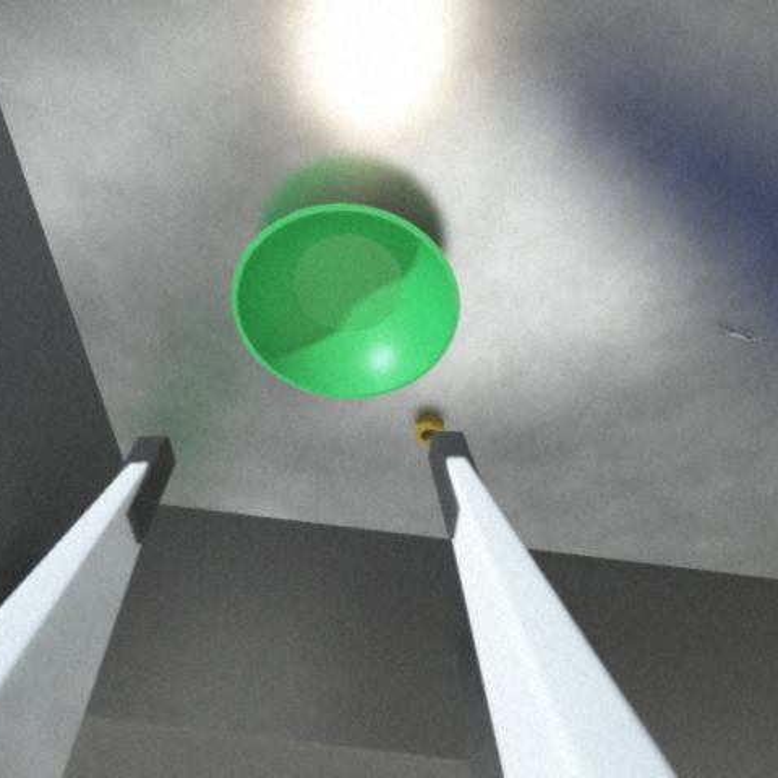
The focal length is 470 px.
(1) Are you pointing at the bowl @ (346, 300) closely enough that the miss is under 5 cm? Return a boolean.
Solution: true
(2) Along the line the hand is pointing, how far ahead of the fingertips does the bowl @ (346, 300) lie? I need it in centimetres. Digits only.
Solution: 15.0
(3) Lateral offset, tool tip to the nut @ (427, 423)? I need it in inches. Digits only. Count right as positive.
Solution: +2.8
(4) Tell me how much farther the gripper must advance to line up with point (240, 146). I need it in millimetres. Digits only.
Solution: 145
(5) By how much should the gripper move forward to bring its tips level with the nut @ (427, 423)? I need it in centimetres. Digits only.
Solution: 15.7
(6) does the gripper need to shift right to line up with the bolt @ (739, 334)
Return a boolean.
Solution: true
